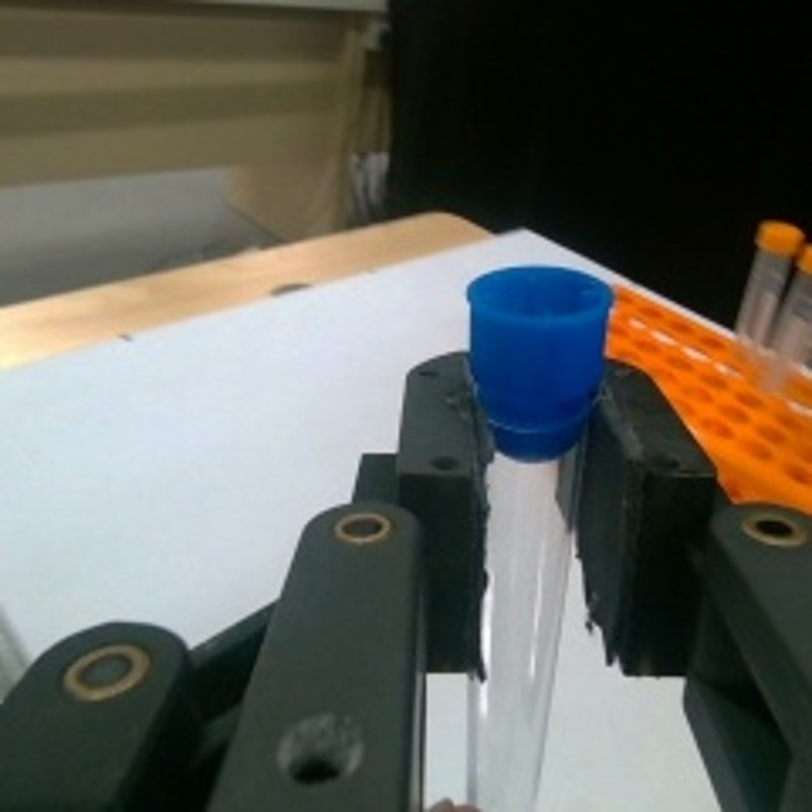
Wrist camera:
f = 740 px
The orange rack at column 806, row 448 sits 37.8 cm from the camera.
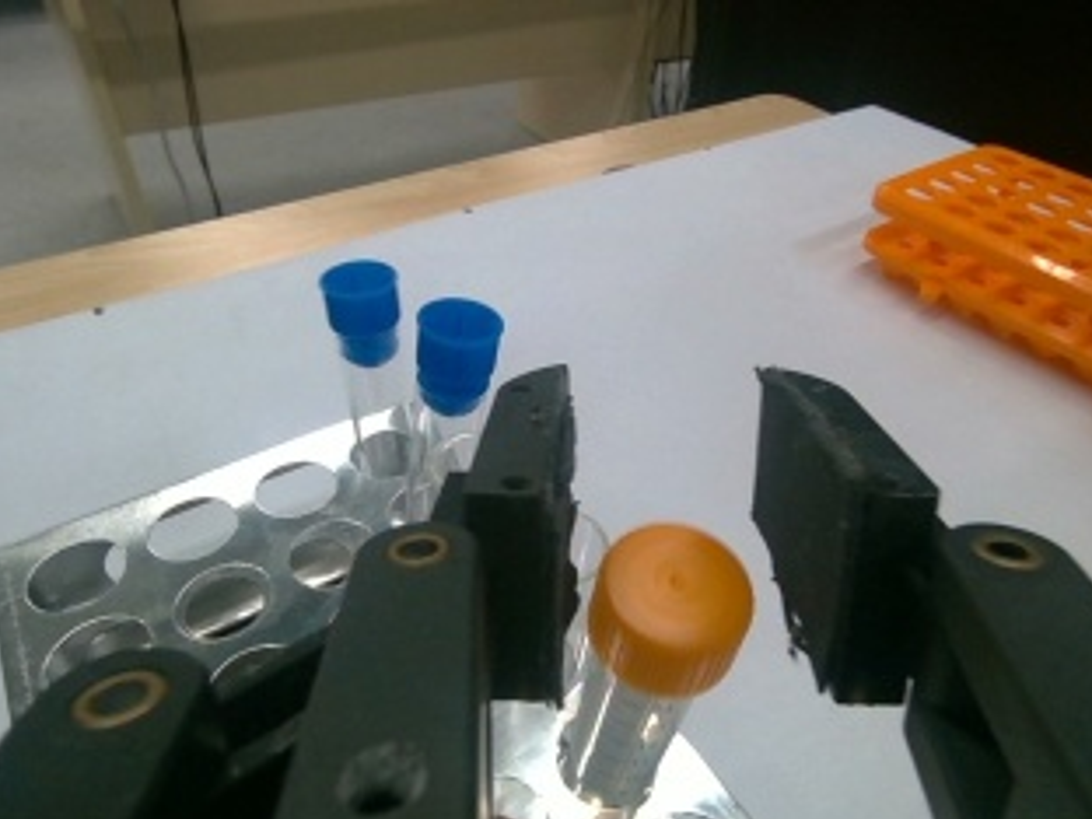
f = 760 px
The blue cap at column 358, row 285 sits 15.9 cm from the camera.
